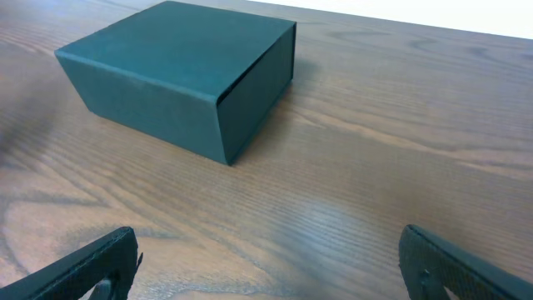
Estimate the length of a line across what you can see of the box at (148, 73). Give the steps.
Actual size ≈ 24.5 cm
Edge pixels: (57, 58), (280, 96)
Size in pixels = sqrt((280 - 57)^2 + (96 - 58)^2) = 226 px
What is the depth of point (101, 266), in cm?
7.5
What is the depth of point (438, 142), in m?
0.300
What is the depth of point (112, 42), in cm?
28.7
